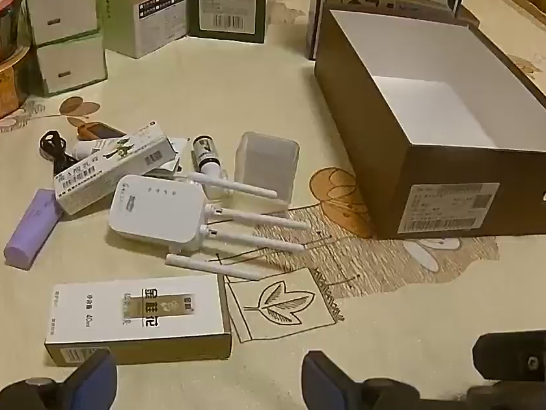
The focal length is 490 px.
Could you tell me how far apart the long white carton located at [112, 163] and the glossy white plastic router located at [158, 212] really are in m? Tell me briefly.
=> Estimated: 0.075 m.
To grasp the flat white-and-gold cardboard box, what opening width is needed in m? Tell me briefly.
=> Around 0.066 m across.
From the camera's point of view, is the frosted translucent container or the small bottle farther away? Tell me briefly.
=> The small bottle is farther.
Could you tell me how far apart the flat white-and-gold cardboard box located at [138, 320] and the smooth lilac cylinder located at [33, 229] really are in m? Tell me briefly.
=> Straight line: 0.165 m.
